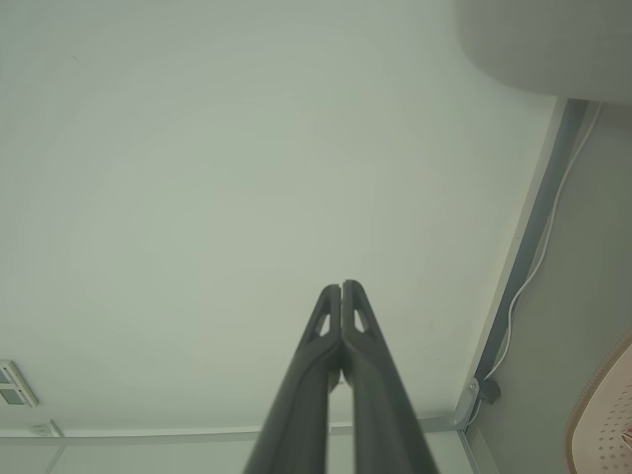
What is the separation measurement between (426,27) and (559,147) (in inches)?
14.25

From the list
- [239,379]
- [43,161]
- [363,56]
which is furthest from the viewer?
[239,379]

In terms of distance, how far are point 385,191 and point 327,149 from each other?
14.7 centimetres

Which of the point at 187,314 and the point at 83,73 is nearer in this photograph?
the point at 83,73

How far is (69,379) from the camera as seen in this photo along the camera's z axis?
0.88m

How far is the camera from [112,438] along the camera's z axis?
988mm

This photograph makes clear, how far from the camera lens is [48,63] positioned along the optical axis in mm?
562

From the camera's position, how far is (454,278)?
0.77m

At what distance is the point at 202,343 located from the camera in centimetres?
83.6

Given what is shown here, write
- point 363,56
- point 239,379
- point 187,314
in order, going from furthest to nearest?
point 239,379
point 187,314
point 363,56

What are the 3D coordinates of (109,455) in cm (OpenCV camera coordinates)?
(-62.6, 65.9, 94.6)

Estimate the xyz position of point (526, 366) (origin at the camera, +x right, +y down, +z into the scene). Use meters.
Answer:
(0.522, 0.321, 0.742)

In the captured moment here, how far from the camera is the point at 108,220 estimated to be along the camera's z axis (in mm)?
686

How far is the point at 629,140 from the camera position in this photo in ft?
1.65

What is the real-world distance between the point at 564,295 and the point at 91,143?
975 mm

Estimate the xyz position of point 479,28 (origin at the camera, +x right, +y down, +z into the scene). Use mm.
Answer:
(185, -237, 366)

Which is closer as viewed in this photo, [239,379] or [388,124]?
[388,124]

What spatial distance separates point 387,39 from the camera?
55.7 centimetres

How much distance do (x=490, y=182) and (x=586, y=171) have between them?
0.17 metres

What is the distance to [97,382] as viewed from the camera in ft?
2.92

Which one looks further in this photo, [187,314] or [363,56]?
[187,314]

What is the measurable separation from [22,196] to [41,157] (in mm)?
101

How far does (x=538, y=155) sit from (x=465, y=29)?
375mm
